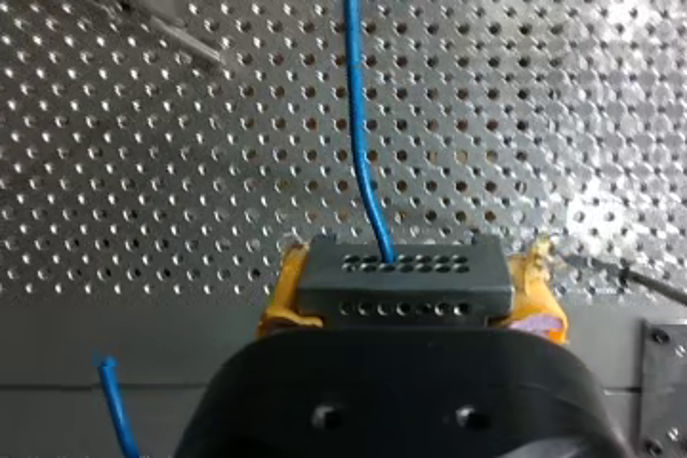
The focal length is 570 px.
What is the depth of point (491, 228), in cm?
38.7
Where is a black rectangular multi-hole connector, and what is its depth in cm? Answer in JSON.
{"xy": [445, 283], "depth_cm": 11.1}
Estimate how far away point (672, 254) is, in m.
0.39
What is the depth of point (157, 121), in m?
0.38
